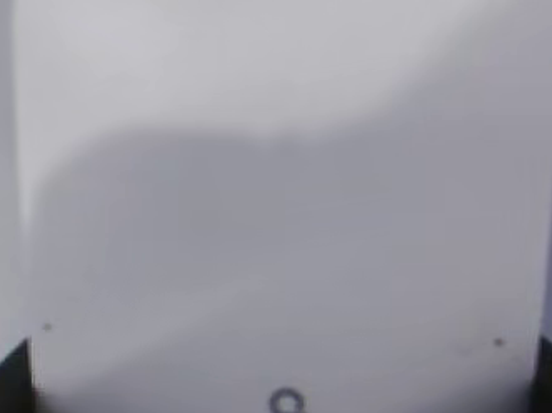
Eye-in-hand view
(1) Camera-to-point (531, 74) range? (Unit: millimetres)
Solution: 90 millimeters.
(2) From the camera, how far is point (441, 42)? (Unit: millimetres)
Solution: 89 millimeters.
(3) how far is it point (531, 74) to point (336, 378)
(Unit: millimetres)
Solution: 42 millimeters.
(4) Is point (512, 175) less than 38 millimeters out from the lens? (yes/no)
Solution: No.
